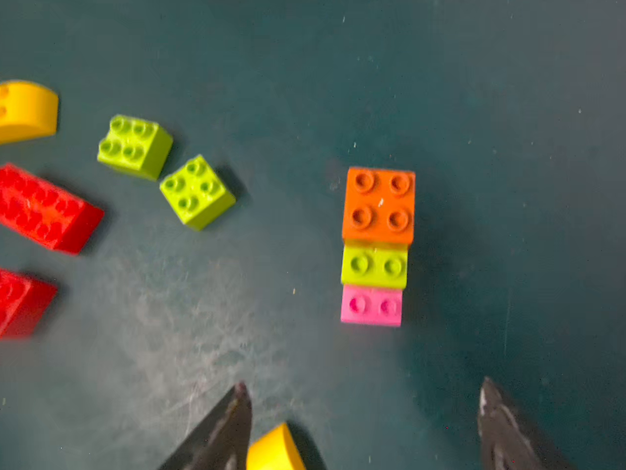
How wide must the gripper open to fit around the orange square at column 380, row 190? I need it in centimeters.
3.2 centimeters or so.
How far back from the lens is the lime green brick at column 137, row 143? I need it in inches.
The lime green brick at column 137, row 143 sits about 9.1 inches away.
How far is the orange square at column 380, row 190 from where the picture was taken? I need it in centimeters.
The camera is 15.6 centimeters from the orange square at column 380, row 190.
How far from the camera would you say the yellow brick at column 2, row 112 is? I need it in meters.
About 0.239 meters from the camera.
